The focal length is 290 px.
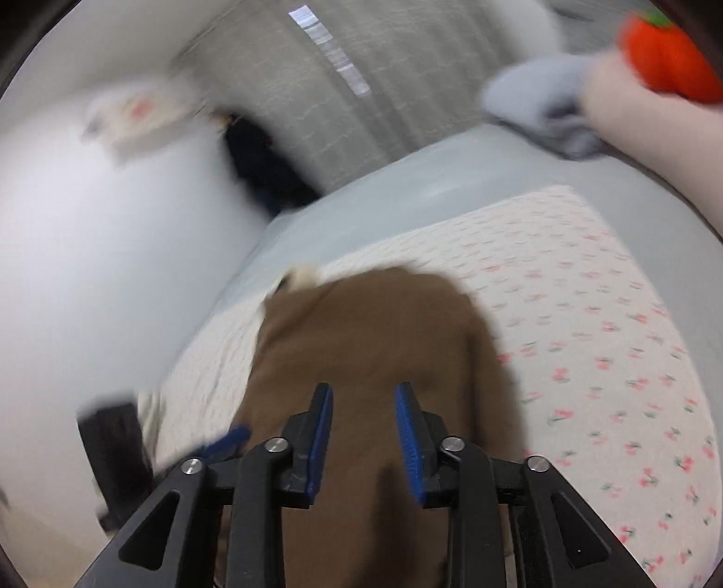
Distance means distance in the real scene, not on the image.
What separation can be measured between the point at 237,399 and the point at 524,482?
45.9 cm

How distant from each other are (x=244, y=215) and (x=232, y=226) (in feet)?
0.629

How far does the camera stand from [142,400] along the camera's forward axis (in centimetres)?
59.0

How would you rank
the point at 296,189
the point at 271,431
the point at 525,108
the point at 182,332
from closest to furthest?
the point at 271,431
the point at 525,108
the point at 182,332
the point at 296,189

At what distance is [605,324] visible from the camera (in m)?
0.190

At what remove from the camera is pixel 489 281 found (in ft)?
1.066

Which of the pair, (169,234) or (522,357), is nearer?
(522,357)

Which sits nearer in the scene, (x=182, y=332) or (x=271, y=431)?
(x=271, y=431)

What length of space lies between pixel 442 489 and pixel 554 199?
486mm

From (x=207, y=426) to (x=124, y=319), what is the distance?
1.262 meters

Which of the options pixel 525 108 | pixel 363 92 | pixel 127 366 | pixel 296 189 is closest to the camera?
pixel 525 108

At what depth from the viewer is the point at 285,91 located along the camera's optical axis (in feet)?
6.171

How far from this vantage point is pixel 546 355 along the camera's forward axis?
21.0 cm

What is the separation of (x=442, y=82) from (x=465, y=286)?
2056mm

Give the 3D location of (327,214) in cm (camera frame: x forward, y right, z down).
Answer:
(113.4, -13.8, -32.7)

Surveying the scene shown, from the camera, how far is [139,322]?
1219mm

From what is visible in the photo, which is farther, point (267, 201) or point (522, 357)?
point (267, 201)

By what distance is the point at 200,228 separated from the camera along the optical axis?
173.9 cm

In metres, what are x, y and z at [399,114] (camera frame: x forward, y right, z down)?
(1.857, 0.283, -1.380)

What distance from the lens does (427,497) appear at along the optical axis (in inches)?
2.42

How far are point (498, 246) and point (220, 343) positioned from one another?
2.193 feet

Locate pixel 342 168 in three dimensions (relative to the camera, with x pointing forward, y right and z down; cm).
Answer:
(226.3, -16.7, -107.0)

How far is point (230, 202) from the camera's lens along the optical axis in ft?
6.681
